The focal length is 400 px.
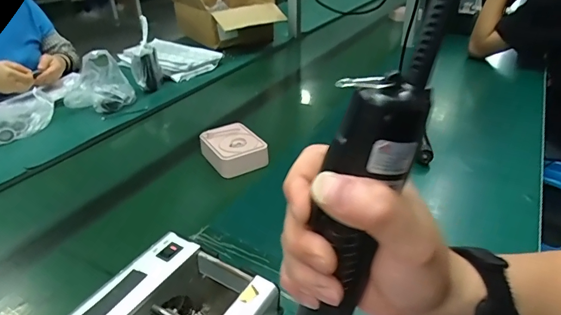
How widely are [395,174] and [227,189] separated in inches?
25.00

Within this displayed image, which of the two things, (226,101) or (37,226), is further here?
(226,101)

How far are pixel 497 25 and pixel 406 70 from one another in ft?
1.750

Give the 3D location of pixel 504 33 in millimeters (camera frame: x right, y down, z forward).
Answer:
(660, -367, 1187)

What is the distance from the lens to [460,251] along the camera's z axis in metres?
0.247

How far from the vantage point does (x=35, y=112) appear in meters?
0.920

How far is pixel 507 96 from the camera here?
130.7 centimetres

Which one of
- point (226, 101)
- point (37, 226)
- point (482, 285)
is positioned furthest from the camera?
point (226, 101)

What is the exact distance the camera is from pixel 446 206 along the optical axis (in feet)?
2.129

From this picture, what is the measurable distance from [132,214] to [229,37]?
0.770 m

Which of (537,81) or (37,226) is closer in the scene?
(37,226)

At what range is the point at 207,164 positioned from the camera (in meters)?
0.800

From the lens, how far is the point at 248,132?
0.795 m

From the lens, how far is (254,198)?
79.1 cm

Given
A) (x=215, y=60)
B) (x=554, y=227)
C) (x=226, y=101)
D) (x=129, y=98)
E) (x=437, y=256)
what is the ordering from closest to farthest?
1. (x=437, y=256)
2. (x=129, y=98)
3. (x=226, y=101)
4. (x=215, y=60)
5. (x=554, y=227)

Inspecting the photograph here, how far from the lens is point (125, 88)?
1009 mm

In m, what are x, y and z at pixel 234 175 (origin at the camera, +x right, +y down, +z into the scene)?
(-0.086, 0.034, 0.760)

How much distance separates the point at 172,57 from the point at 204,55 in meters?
0.112

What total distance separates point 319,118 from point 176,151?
1.394 feet

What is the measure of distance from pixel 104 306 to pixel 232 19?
1.268m

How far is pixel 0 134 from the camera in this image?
864 millimetres

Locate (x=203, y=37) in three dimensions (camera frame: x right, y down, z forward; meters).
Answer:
(-0.300, -0.468, 1.564)

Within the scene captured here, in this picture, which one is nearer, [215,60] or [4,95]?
[4,95]
